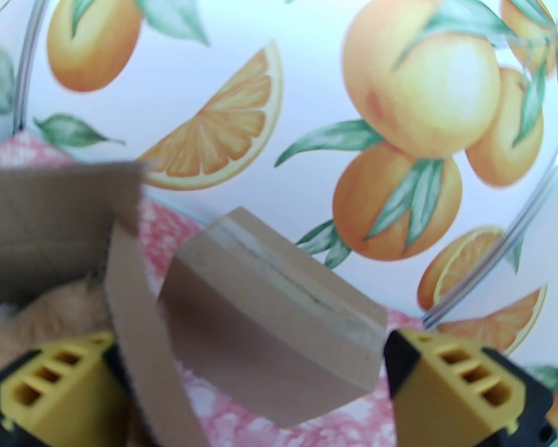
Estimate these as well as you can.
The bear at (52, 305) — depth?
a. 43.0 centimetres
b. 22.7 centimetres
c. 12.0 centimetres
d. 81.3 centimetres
c
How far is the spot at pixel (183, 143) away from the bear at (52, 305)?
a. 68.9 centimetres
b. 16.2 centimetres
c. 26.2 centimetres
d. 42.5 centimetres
d
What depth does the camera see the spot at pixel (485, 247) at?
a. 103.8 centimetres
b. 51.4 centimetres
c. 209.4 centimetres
b
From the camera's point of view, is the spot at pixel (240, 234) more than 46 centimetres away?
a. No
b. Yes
a
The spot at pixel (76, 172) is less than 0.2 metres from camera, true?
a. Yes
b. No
a
